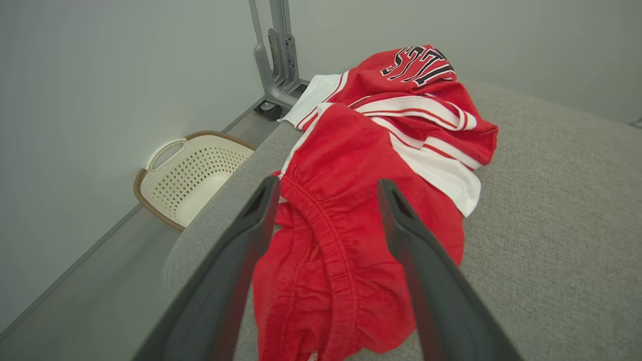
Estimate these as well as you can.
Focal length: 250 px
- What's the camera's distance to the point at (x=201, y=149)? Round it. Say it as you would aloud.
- sixty-six centimetres
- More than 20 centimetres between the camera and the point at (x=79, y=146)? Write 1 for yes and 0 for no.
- 1
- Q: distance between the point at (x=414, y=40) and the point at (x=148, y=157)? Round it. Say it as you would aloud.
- sixty-eight centimetres
